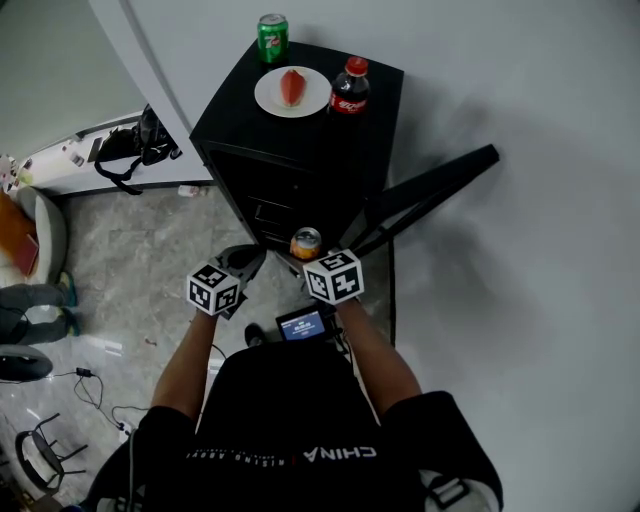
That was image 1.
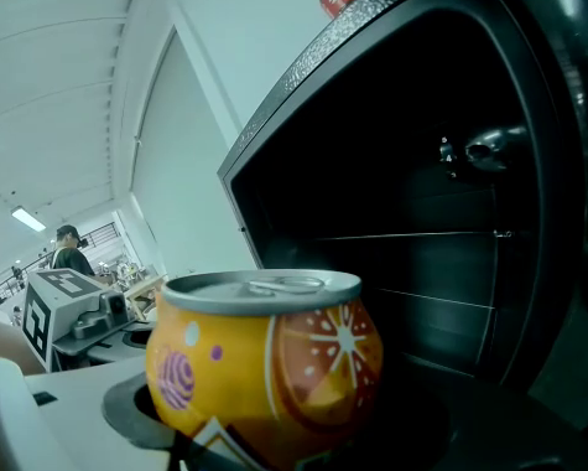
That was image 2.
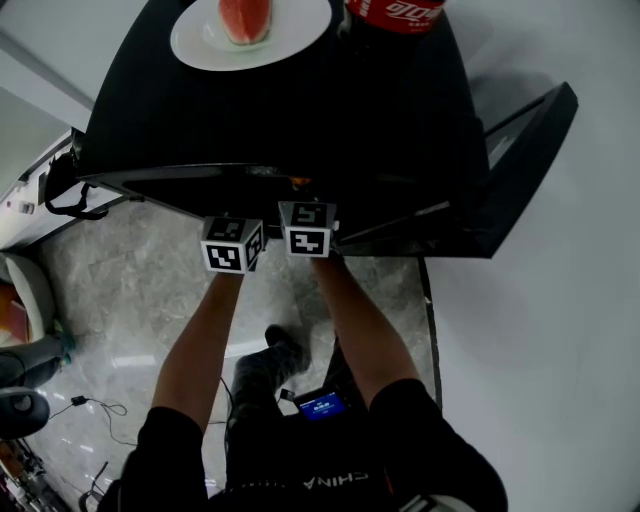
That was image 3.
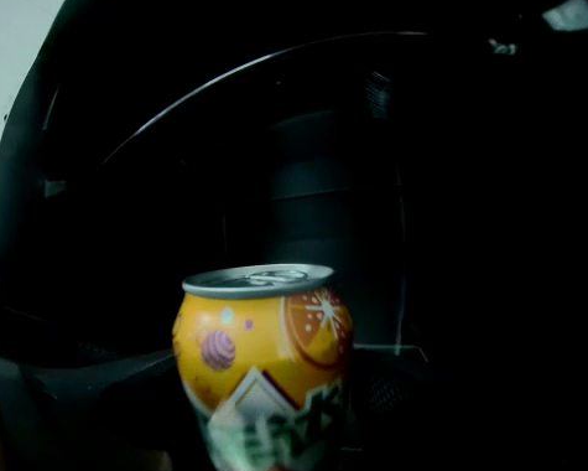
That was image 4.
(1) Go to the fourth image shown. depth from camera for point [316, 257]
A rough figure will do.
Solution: 27 cm.
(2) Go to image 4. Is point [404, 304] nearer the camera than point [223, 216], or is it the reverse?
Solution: Point [404, 304].
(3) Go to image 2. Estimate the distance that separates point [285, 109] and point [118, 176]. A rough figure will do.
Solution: 395 cm.
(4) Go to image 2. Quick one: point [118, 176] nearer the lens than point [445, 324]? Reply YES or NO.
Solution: NO.
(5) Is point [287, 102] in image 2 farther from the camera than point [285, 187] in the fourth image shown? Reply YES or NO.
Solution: NO.
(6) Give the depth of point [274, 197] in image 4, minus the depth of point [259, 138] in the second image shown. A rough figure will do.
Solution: 9 cm.
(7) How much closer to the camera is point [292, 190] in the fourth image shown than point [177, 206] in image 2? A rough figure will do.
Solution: 149 cm.
